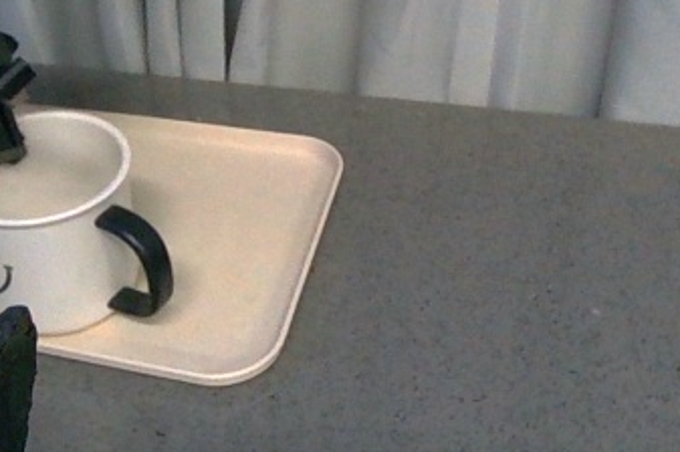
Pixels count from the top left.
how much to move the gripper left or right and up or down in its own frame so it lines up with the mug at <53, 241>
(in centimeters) 12.8cm to the left; 15.8cm down
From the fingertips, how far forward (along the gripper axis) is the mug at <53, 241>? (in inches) 9.3in
